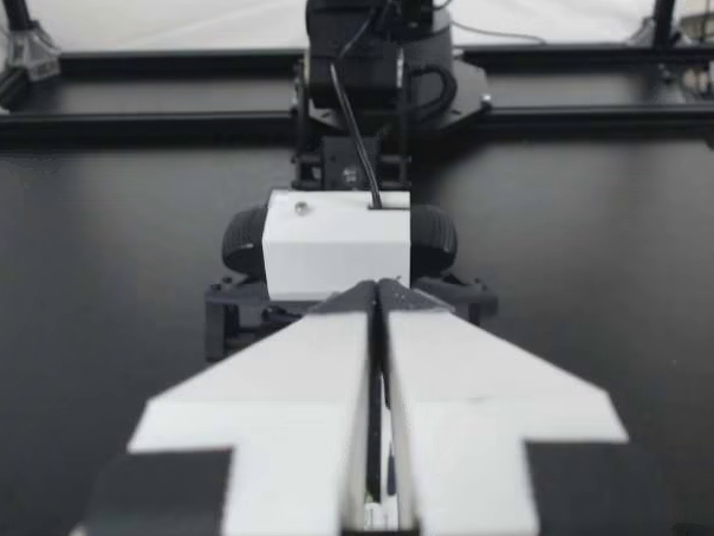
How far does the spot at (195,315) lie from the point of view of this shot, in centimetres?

around 53.9cm

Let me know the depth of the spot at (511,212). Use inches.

around 24.5in

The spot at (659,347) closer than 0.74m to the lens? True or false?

true

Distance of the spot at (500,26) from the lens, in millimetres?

around 962mm

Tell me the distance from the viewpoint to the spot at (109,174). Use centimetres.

around 70.6cm

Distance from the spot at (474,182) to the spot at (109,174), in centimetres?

around 33.6cm

